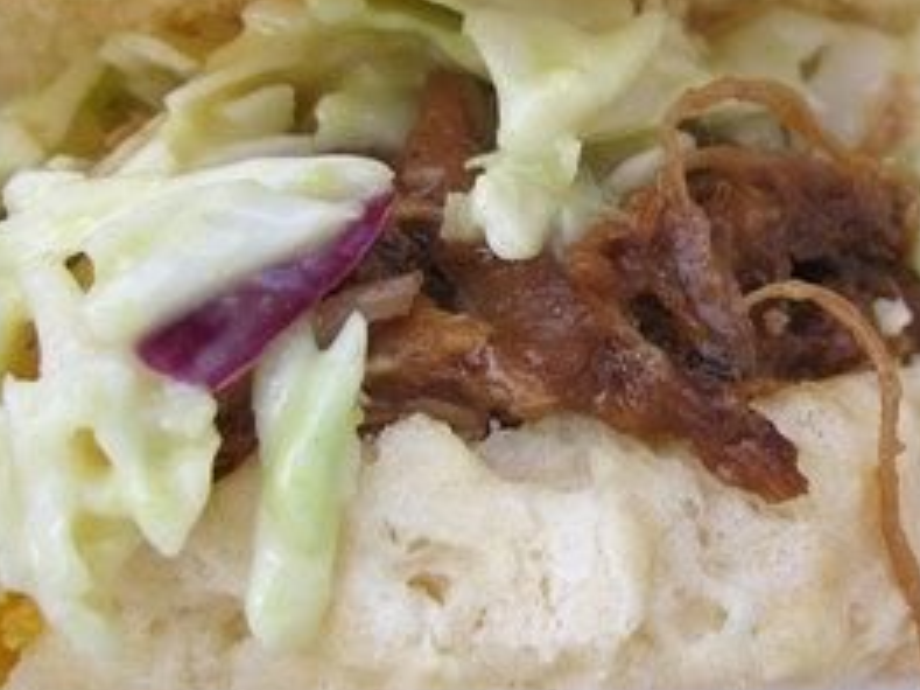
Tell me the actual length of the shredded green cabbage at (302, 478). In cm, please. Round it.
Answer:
Approximately 2 centimetres
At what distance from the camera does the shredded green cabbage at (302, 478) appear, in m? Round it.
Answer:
Approximately 0.18 metres
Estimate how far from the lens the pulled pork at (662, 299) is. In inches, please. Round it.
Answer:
Approximately 8 inches
